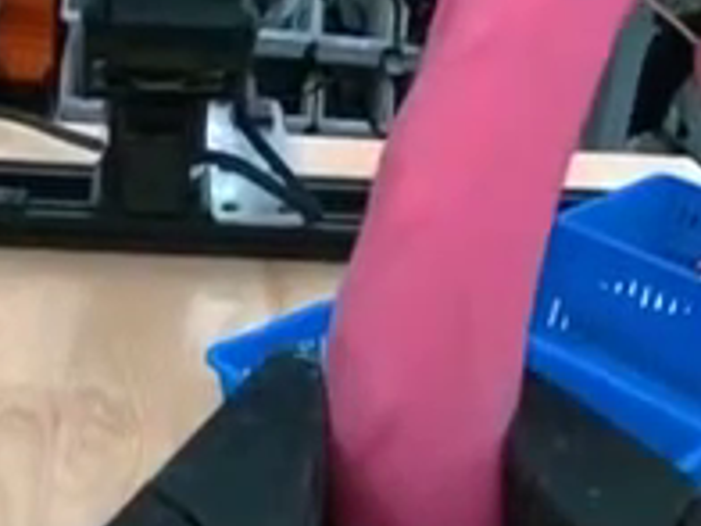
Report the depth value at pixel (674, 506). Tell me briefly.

I'd say 74 mm.

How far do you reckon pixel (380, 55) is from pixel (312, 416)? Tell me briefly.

The distance is about 2233 mm.

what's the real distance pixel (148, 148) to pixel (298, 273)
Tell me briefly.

Just about 105 mm.

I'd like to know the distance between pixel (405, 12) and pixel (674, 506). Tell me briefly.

It comes to 2271 mm.

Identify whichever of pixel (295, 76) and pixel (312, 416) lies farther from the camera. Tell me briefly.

Pixel (295, 76) is more distant.

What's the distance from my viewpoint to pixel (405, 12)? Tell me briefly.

Looks like 2284 mm.

